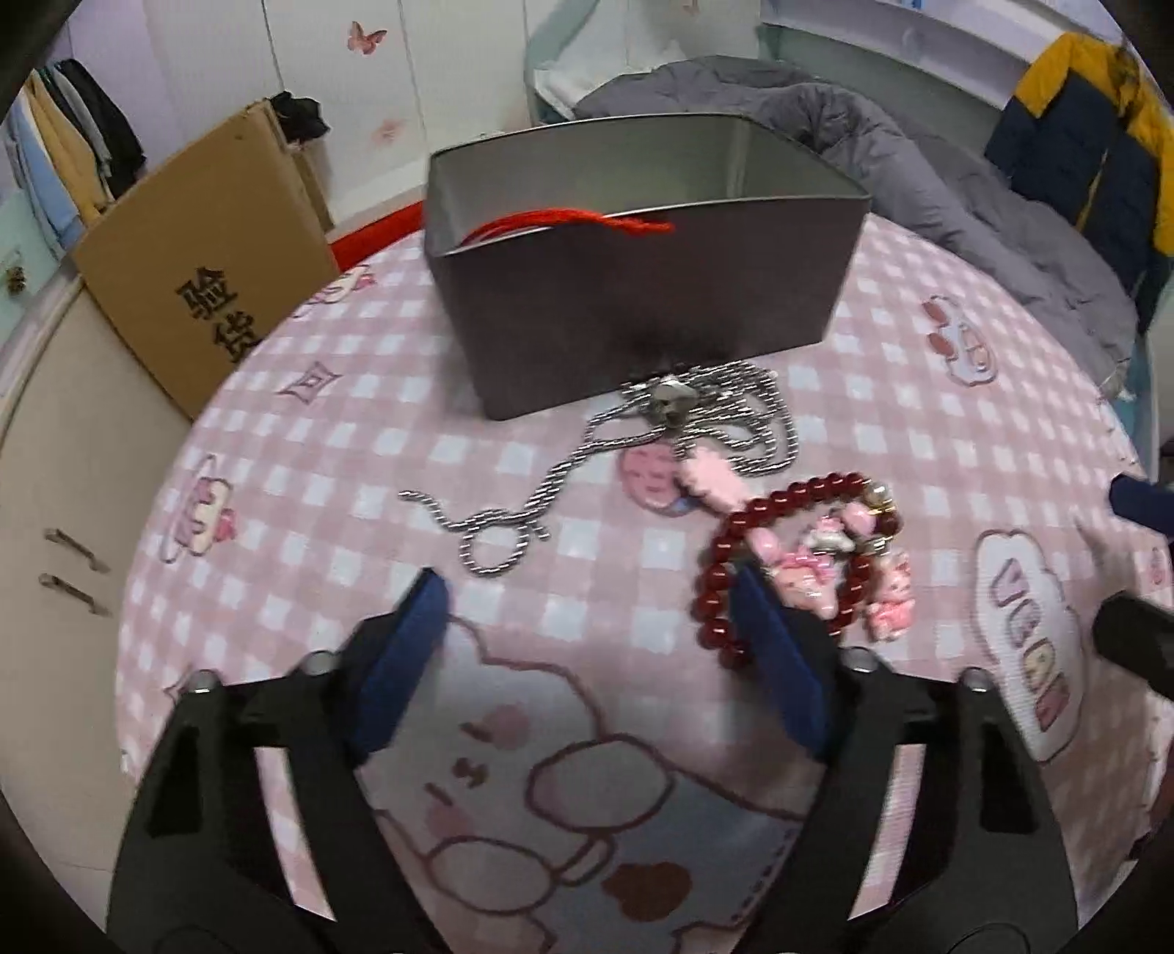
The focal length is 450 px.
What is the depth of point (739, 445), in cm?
14.2
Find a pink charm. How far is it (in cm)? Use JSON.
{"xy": [706, 475], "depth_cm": 12.8}
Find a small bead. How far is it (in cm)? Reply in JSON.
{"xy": [715, 630], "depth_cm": 10.9}
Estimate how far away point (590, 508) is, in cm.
13.5
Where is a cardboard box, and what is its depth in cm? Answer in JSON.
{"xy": [242, 263], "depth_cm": 58.4}
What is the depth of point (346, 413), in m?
0.162
